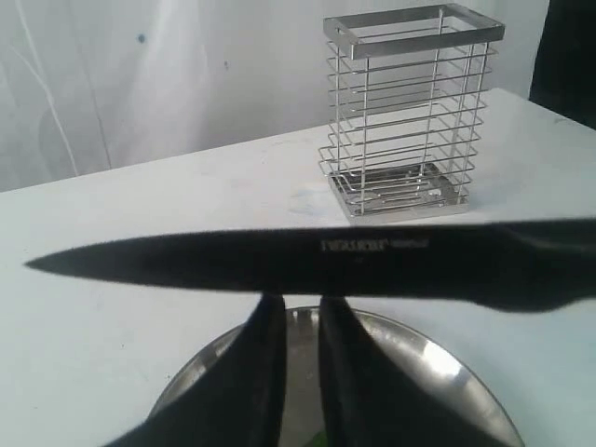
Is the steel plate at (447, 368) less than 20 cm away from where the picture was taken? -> no
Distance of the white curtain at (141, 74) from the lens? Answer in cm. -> 66.5 cm
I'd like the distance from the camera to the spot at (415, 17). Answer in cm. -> 53.9 cm
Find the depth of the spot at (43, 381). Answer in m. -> 0.366 m
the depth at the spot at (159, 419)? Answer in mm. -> 67 mm
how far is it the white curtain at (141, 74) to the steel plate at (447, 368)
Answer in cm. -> 55.4 cm
